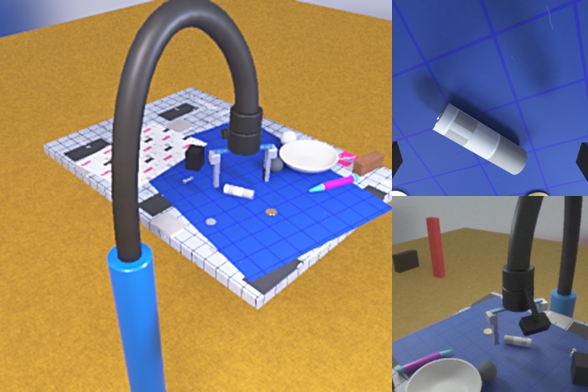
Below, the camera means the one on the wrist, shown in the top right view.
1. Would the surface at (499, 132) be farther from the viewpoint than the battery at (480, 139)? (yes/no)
yes
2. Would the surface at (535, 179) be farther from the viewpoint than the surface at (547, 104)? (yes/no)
yes
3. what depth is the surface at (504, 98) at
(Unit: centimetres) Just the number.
11.9
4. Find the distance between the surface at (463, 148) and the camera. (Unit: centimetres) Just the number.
13.9
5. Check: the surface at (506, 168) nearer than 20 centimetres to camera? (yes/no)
yes
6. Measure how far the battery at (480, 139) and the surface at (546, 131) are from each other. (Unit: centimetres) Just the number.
5.4
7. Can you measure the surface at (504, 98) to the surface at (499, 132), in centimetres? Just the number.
3.0
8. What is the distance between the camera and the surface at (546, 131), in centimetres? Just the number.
13.0
